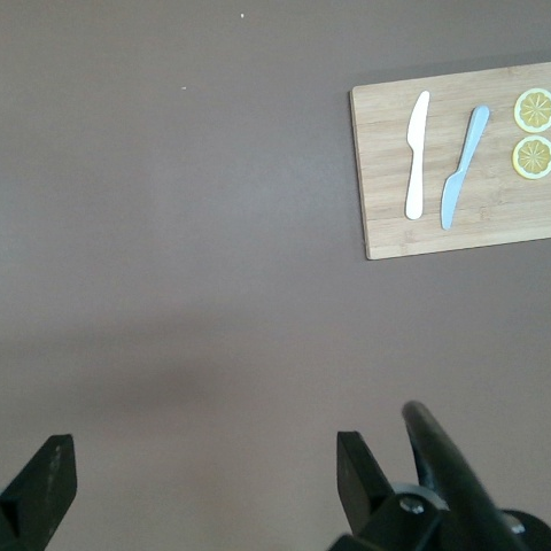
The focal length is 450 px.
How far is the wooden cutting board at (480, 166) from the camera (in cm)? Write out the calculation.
Real span ≈ 23.6 cm
Edge pixels: (469, 73), (490, 244)
Span in pixels = √((490 − 469)² + (244 − 73)²) = 172 px
Depth = focal length × real span ÷ span in pixels = 450 × 23.6 ÷ 172 = 61.7 cm
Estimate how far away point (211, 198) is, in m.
0.625
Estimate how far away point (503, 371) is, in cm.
64.4
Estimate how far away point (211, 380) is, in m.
0.644
